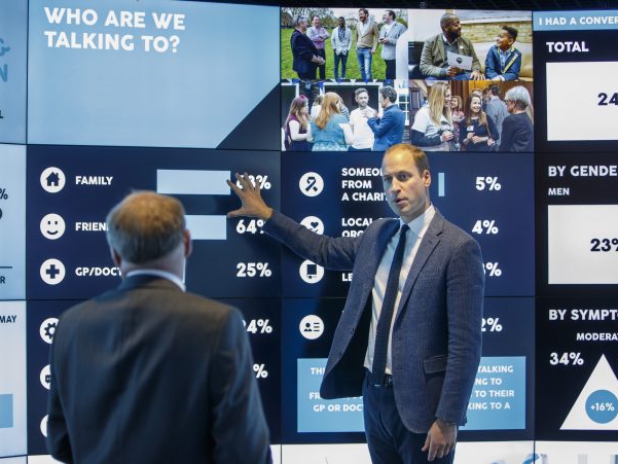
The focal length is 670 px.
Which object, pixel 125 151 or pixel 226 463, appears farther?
pixel 125 151

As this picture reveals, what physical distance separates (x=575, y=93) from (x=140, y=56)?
2.06m

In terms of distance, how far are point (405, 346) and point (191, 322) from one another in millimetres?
1151

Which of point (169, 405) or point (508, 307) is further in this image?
point (508, 307)

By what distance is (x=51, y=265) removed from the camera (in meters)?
2.99

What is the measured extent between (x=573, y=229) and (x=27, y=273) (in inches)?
99.5

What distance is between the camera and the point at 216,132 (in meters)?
3.12

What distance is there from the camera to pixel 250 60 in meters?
3.14

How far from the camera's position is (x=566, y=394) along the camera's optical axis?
126 inches

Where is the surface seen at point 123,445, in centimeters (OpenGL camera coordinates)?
(-40, -47, -145)

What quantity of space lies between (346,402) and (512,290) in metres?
0.96

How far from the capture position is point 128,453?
4.77 feet

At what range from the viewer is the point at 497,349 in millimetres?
3185

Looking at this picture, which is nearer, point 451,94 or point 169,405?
point 169,405

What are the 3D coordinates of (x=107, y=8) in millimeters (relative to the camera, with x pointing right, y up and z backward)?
(-921, 1020, -3049)

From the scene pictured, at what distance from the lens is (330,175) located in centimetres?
317

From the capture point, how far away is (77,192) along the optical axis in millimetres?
3018

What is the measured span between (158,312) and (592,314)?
7.98 ft

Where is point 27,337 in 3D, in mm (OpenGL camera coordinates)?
(-1248, -469, -2956)

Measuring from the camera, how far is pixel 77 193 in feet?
9.90

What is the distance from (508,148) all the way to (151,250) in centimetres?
220
